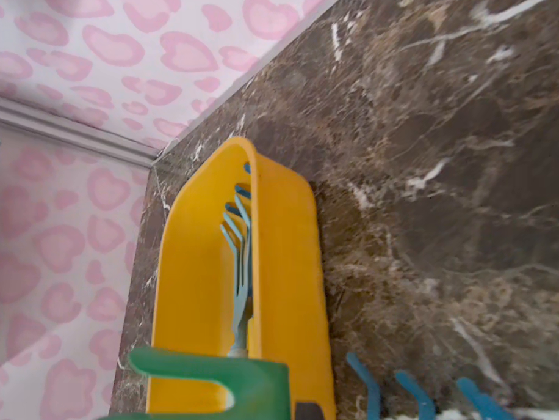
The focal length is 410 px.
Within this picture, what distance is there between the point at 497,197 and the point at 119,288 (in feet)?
2.12

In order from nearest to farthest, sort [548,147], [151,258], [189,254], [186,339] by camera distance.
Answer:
[548,147] → [186,339] → [189,254] → [151,258]

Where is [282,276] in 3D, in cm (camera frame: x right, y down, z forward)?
(0.1, 3.7, 24.8)

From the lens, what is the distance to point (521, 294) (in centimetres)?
18.1

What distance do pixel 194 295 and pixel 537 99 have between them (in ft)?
0.96

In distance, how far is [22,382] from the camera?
0.61 metres

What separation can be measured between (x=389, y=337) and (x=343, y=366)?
39 millimetres

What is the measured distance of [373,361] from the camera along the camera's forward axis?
0.24m

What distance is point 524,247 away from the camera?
18.4 cm

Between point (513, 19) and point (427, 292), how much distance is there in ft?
0.46

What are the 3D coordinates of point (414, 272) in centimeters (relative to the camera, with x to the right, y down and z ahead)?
(7.4, 3.2, 22.9)

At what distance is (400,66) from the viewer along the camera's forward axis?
272 mm

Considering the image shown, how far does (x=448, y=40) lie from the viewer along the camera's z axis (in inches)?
9.57

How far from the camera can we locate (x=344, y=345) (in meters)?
0.26

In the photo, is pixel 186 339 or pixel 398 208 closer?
pixel 398 208

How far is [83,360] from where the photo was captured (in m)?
0.66

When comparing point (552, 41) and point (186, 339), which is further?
point (186, 339)

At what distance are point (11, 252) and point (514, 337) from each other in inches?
26.88

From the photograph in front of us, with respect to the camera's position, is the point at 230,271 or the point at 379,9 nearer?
the point at 379,9

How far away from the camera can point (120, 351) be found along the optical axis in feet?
2.08

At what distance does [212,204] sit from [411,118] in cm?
19.4

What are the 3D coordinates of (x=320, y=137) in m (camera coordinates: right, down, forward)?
(0.032, -0.054, 0.328)

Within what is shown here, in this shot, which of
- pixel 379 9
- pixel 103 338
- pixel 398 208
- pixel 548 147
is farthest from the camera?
pixel 103 338
